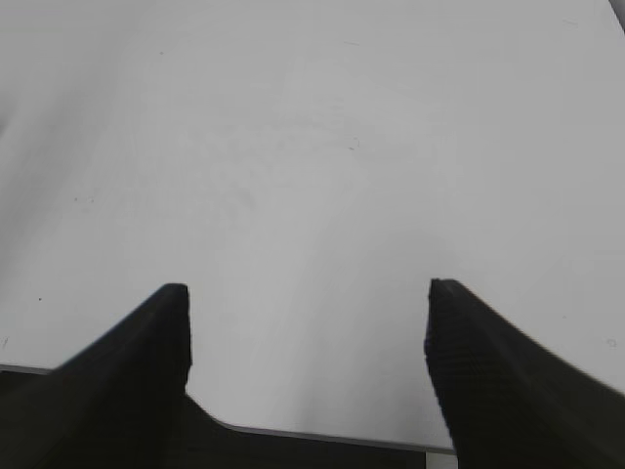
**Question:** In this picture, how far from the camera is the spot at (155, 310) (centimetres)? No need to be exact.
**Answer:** 10cm

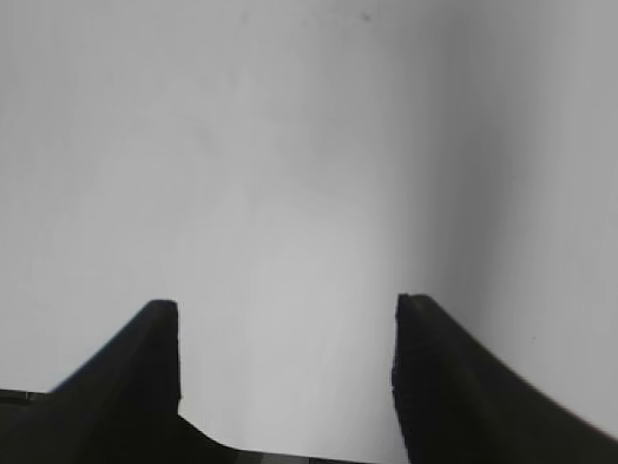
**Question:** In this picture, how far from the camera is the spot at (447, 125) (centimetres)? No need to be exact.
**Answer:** 33cm

